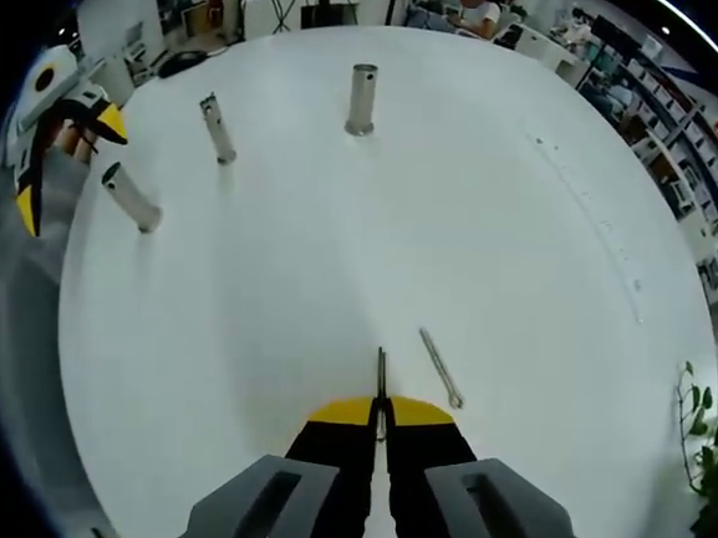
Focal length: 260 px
What is the distance between the camera and the spot at pixel x=380, y=108? Use mm.
238
Need depth of the cotter pin at x=381, y=372 from the camera. Use mm.
137
Along the viewing direction, how far away is the spot at pixel x=356, y=83? Use mm.
172
I need to know which of the spot at pixel x=195, y=442 and the spot at pixel x=312, y=116 is farther from the camera.
spot at pixel x=312, y=116
distance camera the spot at pixel x=213, y=326
Use mm.
141
Depth to the spot at pixel x=463, y=259, please. Use mm.
171
